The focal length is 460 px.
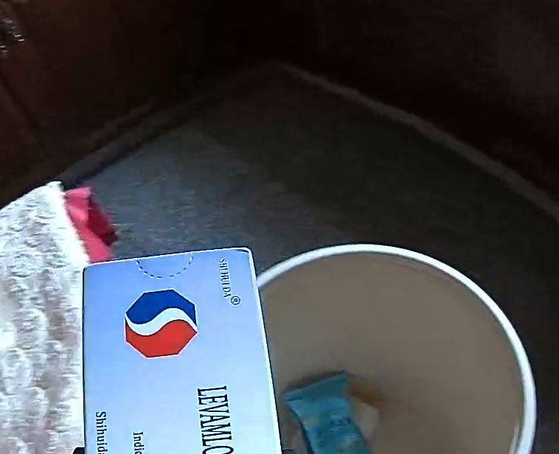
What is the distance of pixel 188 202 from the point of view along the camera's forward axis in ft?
4.017

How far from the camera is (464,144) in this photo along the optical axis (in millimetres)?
1133

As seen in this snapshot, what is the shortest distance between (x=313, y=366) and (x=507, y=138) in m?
0.822

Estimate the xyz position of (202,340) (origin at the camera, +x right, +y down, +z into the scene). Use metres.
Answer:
(-0.018, 0.026, 0.101)

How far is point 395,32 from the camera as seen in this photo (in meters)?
1.095

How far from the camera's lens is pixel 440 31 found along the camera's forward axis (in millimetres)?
975

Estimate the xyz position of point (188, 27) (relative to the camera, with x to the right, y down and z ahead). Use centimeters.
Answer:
(-25.3, -66.7, 137.6)

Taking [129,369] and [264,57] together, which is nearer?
[129,369]

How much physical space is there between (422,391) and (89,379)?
0.437m

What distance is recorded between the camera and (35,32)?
108.1 centimetres

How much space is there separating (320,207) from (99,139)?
75.0cm

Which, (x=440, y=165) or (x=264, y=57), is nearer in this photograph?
(x=440, y=165)

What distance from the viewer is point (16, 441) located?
209 mm

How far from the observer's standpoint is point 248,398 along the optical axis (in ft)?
0.309

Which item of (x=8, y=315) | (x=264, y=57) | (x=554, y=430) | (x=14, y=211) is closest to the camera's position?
(x=8, y=315)

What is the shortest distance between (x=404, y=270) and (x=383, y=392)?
187 millimetres

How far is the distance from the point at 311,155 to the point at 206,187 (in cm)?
30.7

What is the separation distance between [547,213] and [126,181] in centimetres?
118.6

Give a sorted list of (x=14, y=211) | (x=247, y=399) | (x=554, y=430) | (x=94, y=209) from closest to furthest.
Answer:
(x=247, y=399) < (x=14, y=211) < (x=94, y=209) < (x=554, y=430)

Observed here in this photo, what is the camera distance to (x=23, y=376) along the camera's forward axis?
24.6cm

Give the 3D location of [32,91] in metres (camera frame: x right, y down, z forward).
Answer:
(-0.676, -0.438, 1.158)

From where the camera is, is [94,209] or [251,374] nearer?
[251,374]

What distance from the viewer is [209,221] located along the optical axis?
115.4cm
